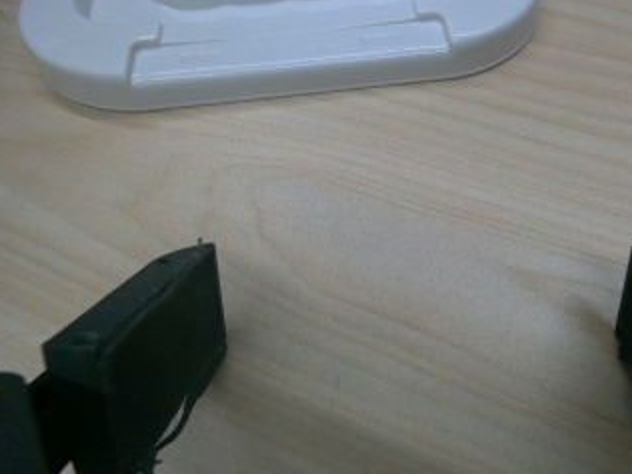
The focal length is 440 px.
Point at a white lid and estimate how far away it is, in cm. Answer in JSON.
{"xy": [137, 51], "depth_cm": 12.8}
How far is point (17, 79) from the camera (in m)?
0.14
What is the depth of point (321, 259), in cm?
10.7
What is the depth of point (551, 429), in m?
0.09
